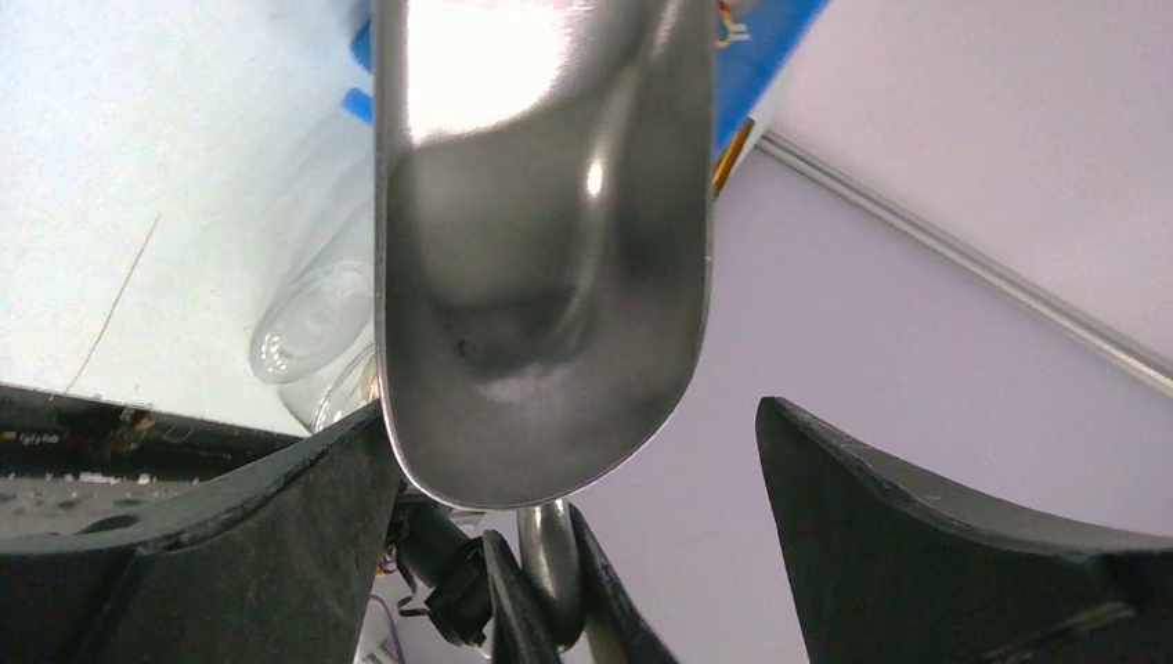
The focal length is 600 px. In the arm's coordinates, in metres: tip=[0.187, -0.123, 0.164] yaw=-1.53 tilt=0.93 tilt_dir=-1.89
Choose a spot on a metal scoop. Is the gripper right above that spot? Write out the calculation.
Metal scoop: at (571, 213)
Going straight down, the gripper lands at: (477, 324)
Offset right in the picture ≈ 0.038 m
Offset up in the picture ≈ 0.008 m
Picture right, in the arm's axes = (cos(yaw), sin(yaw)) = (cos(-1.53), sin(-1.53)) = (0.041, -0.999)
Picture up, in the arm's axes = (-sin(yaw), cos(yaw)) = (0.999, 0.041)
Move = offset right · picture right + offset up · picture up = 0.038 · (0.041, -0.999) + 0.008 · (0.999, 0.041) = (0.010, -0.038) m
Target = tip + move = (0.187, -0.123) + (0.010, -0.038) = (0.197, -0.161) m
Distance to move = √(0.010² + (-0.038)²) = 0.039 m
Lined up (within 0.02 m)? 0.039 ≥ 0.02, so no
